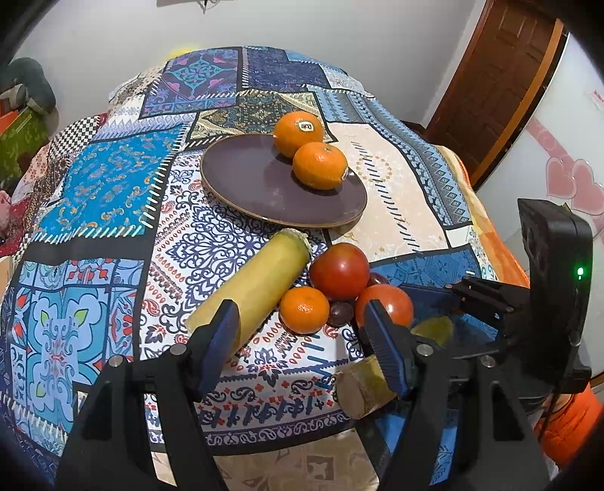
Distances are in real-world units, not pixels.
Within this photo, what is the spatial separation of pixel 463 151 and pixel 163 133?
2.148m

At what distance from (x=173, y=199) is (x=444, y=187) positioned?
1.218 feet

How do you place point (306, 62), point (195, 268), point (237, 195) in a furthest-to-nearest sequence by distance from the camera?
point (306, 62) → point (237, 195) → point (195, 268)

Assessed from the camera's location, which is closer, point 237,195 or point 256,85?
point 237,195

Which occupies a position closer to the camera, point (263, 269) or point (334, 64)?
point (263, 269)

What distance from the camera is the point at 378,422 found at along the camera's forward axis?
11.9cm

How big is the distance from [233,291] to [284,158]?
206 millimetres

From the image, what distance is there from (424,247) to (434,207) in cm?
8.5

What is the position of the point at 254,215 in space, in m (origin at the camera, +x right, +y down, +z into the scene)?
(-0.040, -0.023, 0.188)

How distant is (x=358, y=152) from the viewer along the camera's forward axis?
33.1 cm

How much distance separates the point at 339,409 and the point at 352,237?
0.162 m

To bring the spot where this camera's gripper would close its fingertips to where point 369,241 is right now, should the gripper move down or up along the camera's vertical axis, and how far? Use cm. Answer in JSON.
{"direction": "up", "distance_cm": 3.7}

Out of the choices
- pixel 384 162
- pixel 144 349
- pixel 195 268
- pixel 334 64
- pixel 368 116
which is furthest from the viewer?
pixel 334 64

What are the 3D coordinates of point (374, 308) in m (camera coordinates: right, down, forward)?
(0.034, 0.030, 0.103)

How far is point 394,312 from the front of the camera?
0.491 ft

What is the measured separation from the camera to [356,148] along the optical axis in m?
0.338

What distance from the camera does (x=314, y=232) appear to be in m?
0.228

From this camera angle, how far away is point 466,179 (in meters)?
0.333

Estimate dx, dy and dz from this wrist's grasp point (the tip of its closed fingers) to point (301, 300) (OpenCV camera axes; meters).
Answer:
(-0.001, 0.003, 0.020)

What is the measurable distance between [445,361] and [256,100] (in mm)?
474

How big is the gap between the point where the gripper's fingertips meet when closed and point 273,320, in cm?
4.2

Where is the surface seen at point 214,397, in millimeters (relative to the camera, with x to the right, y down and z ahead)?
(-54, 95, 112)

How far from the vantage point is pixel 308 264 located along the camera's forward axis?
20.2 centimetres

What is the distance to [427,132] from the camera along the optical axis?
6.114 feet

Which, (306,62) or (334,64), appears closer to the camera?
(306,62)

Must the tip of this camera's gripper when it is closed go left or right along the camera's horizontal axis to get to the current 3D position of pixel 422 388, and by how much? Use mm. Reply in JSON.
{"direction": "right", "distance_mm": 37}

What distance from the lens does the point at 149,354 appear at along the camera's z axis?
119 millimetres
